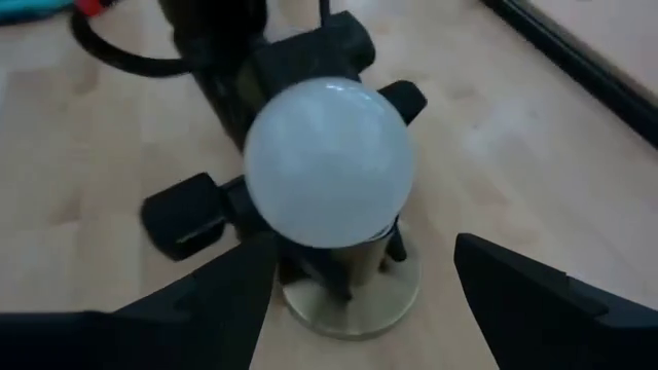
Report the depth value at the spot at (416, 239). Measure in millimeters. Roughly 242 mm.
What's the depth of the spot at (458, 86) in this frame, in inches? Roughly 14.3 in.
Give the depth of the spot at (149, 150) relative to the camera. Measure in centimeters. Roughly 29.3 cm.
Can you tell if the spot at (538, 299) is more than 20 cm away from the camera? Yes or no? No.
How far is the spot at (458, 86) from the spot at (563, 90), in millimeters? Roughly 120 mm.
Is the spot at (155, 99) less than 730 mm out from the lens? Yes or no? Yes.
